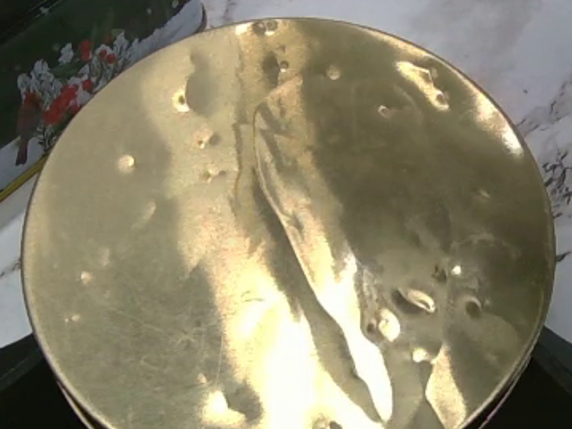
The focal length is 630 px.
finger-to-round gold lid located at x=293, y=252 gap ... 2.3 in.
